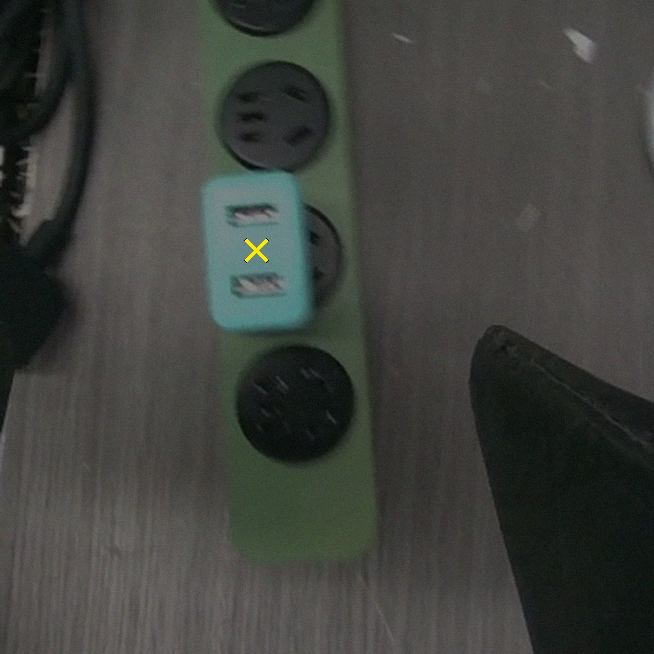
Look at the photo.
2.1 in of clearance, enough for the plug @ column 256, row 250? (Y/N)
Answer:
Y.
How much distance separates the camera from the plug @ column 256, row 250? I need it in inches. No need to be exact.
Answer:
8 in.
